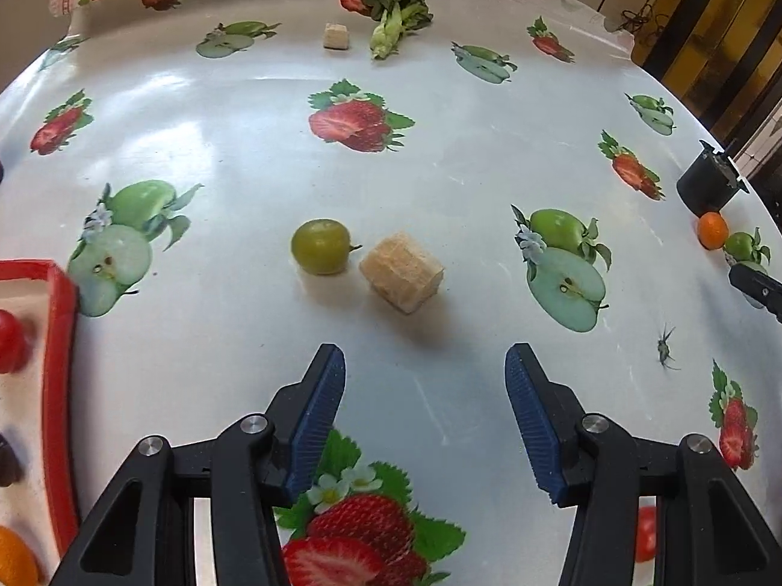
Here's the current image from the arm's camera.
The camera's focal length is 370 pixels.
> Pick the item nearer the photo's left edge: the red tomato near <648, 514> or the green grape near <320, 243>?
the green grape
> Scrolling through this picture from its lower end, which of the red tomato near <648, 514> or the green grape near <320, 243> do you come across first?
the red tomato
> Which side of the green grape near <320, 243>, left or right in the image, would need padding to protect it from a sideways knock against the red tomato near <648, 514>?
right
